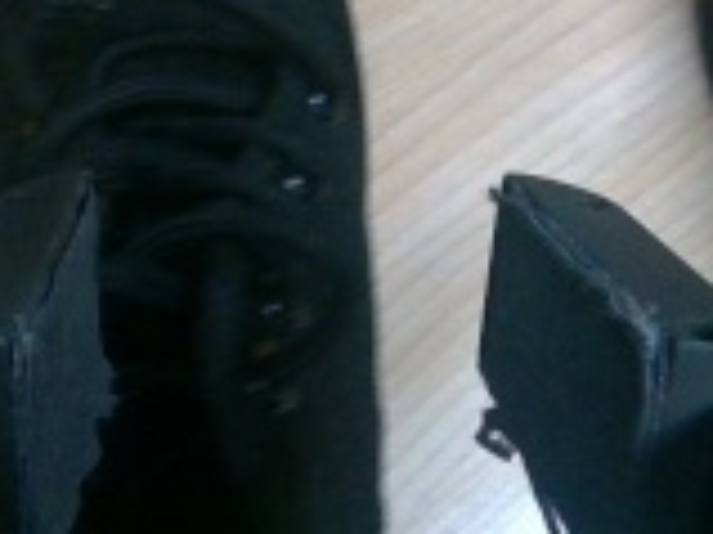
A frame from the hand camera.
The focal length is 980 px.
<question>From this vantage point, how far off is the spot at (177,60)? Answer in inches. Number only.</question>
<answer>7.1</answer>
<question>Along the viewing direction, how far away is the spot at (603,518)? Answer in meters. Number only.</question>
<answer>0.088</answer>
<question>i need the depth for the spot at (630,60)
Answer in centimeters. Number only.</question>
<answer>27.5</answer>
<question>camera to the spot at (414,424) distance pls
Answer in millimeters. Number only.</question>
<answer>235</answer>
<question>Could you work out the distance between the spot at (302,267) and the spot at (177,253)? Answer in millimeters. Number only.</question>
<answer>22</answer>
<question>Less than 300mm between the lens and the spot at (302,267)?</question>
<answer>Yes.</answer>
